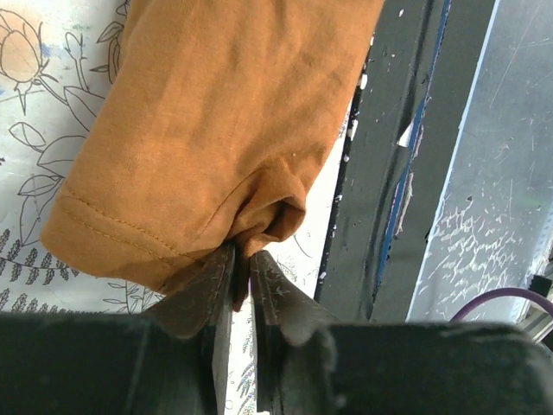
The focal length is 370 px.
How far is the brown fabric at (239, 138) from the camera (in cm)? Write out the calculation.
Actual size ≈ 7.4 cm
Opposite edges: (112, 89), (319, 169)
Apparent size = √((319 - 112)² + (169 - 89)²) = 222 px
Depth = focal length · actual size / apparent size = 370 · 7.4 / 222 = 12.3 cm
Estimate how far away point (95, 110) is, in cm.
12.2
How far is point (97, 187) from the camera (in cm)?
10.3
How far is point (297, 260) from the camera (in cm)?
21.0
